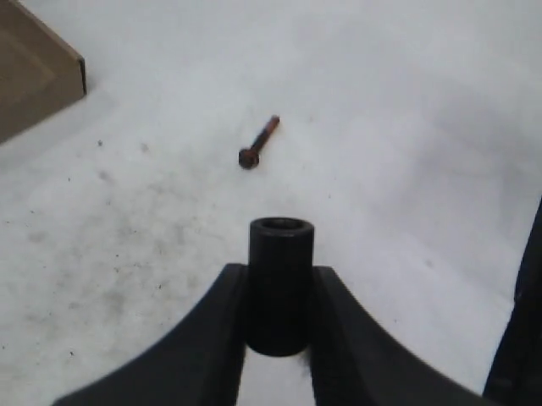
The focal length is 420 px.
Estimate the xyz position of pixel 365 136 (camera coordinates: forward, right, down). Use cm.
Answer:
(43.5, 9.7, -5.0)

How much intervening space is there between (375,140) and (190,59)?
0.694ft

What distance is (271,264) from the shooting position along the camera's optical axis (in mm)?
113

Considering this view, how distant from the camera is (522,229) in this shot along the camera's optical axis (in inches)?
16.20

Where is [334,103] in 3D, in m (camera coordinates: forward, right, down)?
(0.452, 0.067, -0.088)

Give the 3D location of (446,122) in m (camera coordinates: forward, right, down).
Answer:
(0.477, 0.198, -0.071)

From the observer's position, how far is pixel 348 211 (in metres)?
0.377

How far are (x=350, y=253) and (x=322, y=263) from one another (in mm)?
28

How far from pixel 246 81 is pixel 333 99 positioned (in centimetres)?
9.7

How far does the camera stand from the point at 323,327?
0.091 metres

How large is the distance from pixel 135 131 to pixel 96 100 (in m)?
0.049

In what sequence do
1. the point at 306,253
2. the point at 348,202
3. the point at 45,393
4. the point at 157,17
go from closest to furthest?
the point at 306,253 → the point at 45,393 → the point at 348,202 → the point at 157,17

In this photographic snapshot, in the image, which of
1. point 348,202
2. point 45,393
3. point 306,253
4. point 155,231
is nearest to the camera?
point 306,253

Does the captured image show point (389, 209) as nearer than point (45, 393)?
No

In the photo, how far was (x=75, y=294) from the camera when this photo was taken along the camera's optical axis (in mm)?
285

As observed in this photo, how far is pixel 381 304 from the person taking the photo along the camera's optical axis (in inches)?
13.10

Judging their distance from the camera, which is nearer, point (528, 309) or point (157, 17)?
point (528, 309)

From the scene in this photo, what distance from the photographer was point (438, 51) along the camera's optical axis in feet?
1.811

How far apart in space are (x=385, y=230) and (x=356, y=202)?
3.6 centimetres

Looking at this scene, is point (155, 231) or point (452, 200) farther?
point (452, 200)

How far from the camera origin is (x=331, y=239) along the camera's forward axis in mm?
356

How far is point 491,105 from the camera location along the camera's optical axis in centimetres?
51.3

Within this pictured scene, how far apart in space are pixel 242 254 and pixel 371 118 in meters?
0.219
